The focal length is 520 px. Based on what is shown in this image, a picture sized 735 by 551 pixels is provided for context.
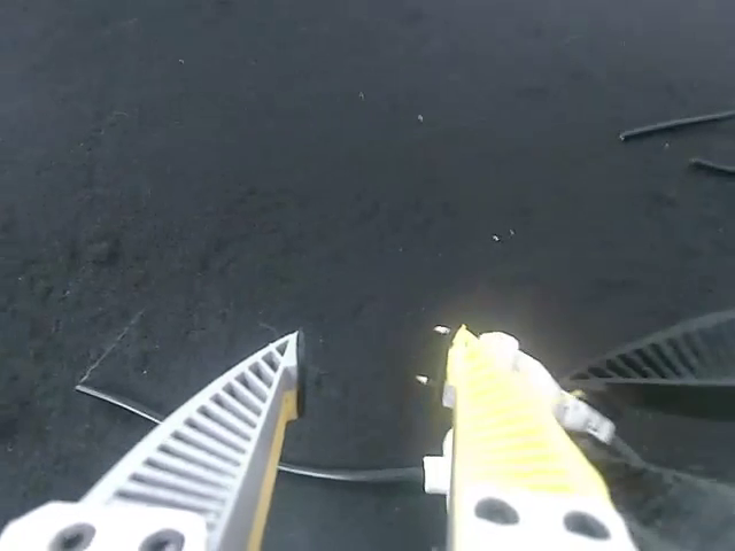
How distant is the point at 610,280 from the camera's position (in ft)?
0.77

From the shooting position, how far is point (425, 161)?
27.9 cm

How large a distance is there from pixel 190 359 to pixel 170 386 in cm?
1.2

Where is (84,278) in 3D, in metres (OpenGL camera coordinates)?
(-0.119, -0.005, -0.232)

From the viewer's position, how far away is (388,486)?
0.602ft

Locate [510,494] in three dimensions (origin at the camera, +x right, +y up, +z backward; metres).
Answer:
(0.022, -0.032, -0.075)

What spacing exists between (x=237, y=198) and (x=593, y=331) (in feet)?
0.57

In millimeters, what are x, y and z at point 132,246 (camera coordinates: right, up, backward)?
(-102, 10, -243)

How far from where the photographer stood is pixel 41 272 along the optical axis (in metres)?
0.23

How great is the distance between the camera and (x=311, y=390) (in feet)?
0.67

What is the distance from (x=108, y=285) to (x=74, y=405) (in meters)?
0.05

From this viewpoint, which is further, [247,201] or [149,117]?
[149,117]

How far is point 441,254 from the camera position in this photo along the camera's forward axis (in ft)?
0.80

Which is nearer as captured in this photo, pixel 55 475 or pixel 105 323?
pixel 55 475

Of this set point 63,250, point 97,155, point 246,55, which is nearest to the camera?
point 63,250

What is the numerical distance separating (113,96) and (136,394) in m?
0.19

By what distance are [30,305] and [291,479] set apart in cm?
13.5

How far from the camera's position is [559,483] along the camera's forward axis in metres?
0.08

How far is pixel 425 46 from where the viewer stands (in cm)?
34.1

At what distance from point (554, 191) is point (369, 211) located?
0.315 ft

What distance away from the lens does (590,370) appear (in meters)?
0.14

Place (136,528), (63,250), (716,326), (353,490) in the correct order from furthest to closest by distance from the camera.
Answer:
(63,250), (353,490), (716,326), (136,528)

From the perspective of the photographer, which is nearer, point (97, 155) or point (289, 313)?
point (289, 313)
